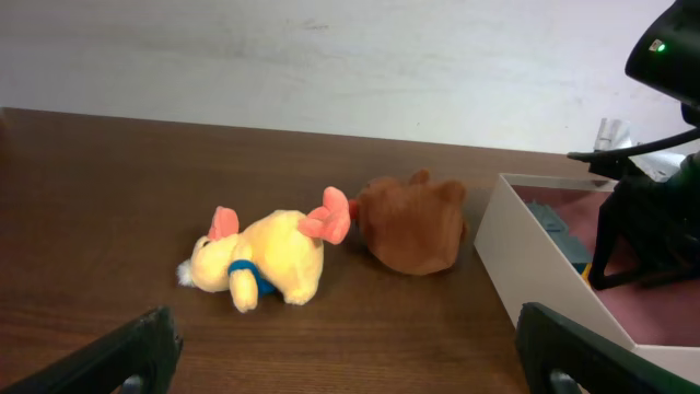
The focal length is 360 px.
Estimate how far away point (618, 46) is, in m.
0.560
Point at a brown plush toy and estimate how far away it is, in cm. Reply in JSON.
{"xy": [407, 213], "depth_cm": 32.8}
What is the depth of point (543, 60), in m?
0.572
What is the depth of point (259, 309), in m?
0.302
